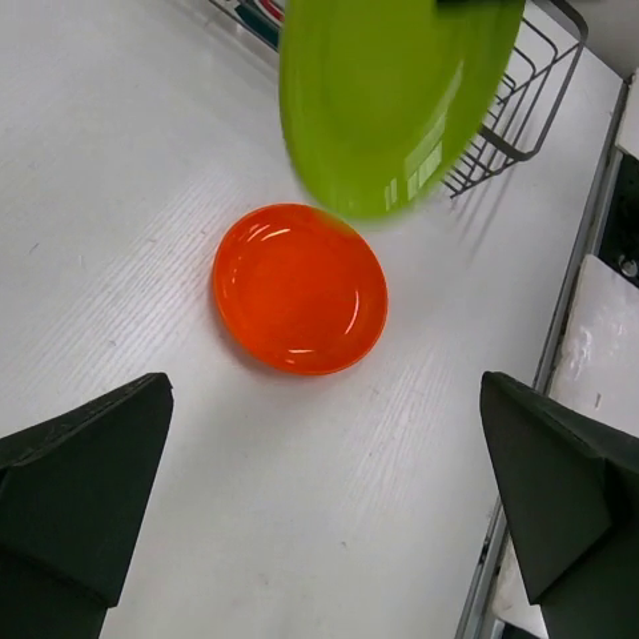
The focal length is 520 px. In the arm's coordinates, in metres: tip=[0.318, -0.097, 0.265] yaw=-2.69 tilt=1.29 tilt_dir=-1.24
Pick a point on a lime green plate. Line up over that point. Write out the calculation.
Lime green plate: at (392, 93)
Going straight down, the gripper lands at: (203, 473)
Offset right in the image: about 0.035 m
Offset up in the image: about 0.134 m
Image right, in the arm's axes = (cos(yaw), sin(yaw)) = (cos(-2.69), sin(-2.69)) = (-0.900, -0.436)
Image up, in the arm's axes = (-sin(yaw), cos(yaw)) = (0.436, -0.900)
Move = offset right * image right + offset up * image up = 0.035 * (-0.900, -0.436) + 0.134 * (0.436, -0.900) = (0.027, -0.136) m
Goal = tip + move = (0.318, -0.097) + (0.027, -0.136) = (0.345, -0.233) m
Length of the move = sqrt(0.027^2 + (-0.136)^2) = 0.139 m
Lined up before moving (within 0.02 m)? 0.139 >= 0.02, so no
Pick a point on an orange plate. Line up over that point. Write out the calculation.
Orange plate: at (300, 288)
Going straight down, the gripper lands at: (203, 473)
Offset right in the image: about 0.066 m
Offset up in the image: about 0.152 m
Image right, in the arm's axes = (cos(yaw), sin(yaw)) = (cos(-2.69), sin(-2.69)) = (-0.900, -0.436)
Image up, in the arm's axes = (-sin(yaw), cos(yaw)) = (0.436, -0.900)
Move = offset right * image right + offset up * image up = 0.066 * (-0.900, -0.436) + 0.152 * (0.436, -0.900) = (0.007, -0.166) m
Goal = tip + move = (0.318, -0.097) + (0.007, -0.166) = (0.325, -0.263) m
Length of the move = sqrt(0.007^2 + (-0.166)^2) = 0.166 m
Lined up before moving (within 0.02 m)? 0.166 >= 0.02, so no
